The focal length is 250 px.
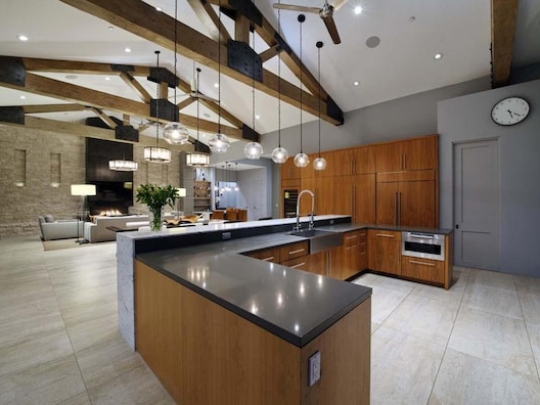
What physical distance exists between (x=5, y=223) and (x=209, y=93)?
826 centimetres

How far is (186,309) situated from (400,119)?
5.95 m

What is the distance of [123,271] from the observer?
2.34 metres

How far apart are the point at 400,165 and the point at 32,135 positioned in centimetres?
1212

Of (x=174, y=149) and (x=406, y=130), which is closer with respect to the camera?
(x=406, y=130)

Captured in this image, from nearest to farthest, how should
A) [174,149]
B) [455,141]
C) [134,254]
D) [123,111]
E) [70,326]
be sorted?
[134,254] < [70,326] < [455,141] < [123,111] < [174,149]

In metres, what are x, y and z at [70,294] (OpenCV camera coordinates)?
(-2.79, 1.29, 3.63)

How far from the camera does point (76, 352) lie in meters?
2.29

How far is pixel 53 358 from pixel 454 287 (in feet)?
15.5

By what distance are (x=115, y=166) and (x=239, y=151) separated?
4111mm

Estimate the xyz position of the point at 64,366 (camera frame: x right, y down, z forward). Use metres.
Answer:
(-1.65, 1.33, 2.10)

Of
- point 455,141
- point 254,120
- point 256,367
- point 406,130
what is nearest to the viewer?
point 256,367

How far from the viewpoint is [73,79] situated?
249 inches

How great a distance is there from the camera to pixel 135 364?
2.09 meters

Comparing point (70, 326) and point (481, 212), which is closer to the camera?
point (70, 326)

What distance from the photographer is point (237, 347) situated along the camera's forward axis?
1098 millimetres

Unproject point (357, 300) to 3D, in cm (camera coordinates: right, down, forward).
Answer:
(42, 46, 115)

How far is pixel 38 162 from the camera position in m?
9.46

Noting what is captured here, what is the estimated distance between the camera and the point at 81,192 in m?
8.17

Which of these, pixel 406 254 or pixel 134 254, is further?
pixel 406 254

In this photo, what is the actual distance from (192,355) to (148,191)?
173 centimetres

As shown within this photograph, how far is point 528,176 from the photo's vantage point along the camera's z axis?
3.81 meters

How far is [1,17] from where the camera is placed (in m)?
3.69
